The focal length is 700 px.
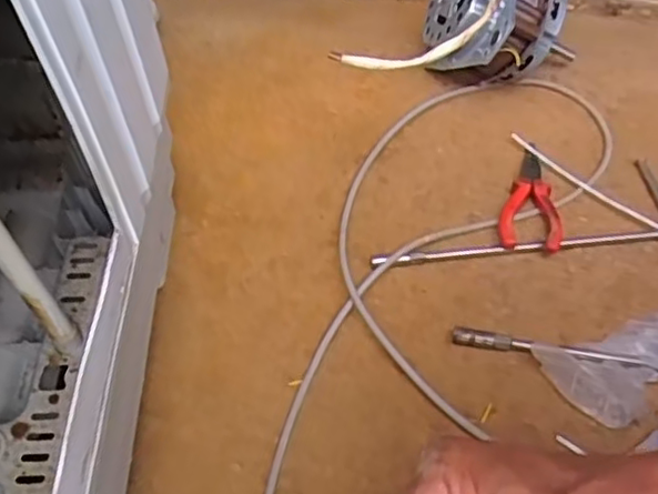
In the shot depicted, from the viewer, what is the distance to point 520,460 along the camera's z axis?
0.280 metres

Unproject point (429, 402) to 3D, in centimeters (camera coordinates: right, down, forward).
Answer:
(8.0, 12.4, 55.4)

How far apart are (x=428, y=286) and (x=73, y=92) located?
367 millimetres

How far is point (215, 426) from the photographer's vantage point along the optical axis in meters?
0.553

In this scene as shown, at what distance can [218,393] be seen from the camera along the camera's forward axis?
1.870 ft

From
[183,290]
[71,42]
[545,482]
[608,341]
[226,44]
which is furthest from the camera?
[226,44]

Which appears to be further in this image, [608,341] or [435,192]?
[435,192]

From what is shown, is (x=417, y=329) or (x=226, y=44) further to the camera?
(x=226, y=44)

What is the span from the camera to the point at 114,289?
412 mm

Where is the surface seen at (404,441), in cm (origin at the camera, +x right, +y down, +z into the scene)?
(5.8, 15.0, 53.9)

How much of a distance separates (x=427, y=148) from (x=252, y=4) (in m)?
0.368

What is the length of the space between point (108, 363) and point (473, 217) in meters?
0.387

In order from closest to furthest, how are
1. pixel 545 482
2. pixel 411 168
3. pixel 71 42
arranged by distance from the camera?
pixel 545 482, pixel 71 42, pixel 411 168

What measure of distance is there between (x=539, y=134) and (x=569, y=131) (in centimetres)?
3.3

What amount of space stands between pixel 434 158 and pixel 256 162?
0.182 metres

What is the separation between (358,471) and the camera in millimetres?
528

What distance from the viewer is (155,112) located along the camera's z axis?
0.507 meters

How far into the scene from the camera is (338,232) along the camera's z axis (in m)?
0.654

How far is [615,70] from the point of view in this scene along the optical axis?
2.550 feet

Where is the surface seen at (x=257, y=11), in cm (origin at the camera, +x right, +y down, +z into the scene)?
(-9.2, -30.5, 89.9)

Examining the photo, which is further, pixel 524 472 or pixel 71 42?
pixel 71 42

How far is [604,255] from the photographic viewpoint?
632 millimetres

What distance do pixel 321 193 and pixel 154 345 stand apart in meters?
0.220
